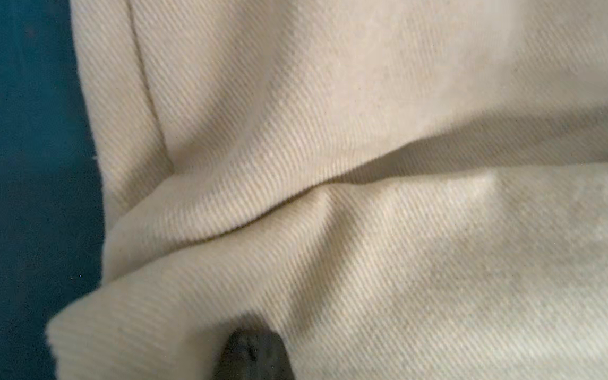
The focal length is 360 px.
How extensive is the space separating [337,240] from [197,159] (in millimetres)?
41

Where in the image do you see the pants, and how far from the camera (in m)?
[359,36], 0.089 m

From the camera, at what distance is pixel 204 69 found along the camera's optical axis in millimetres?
87

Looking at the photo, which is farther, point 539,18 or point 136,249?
point 539,18

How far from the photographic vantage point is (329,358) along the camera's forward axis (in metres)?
0.095

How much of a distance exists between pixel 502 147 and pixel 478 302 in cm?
4.3

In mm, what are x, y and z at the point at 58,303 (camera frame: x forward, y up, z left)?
(86, -27, 62)

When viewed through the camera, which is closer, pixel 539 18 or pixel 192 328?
pixel 192 328

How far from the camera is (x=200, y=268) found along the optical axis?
0.083 meters

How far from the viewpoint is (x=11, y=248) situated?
0.080m

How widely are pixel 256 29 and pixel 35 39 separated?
0.056 m

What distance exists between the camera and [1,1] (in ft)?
0.247

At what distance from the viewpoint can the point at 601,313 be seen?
96 millimetres

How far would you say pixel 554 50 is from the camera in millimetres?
115

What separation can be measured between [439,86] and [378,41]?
2.4cm

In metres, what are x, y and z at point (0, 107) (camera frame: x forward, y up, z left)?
(0.077, 0.019, 0.074)

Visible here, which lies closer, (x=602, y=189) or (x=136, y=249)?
(x=136, y=249)

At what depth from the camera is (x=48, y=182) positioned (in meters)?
0.083
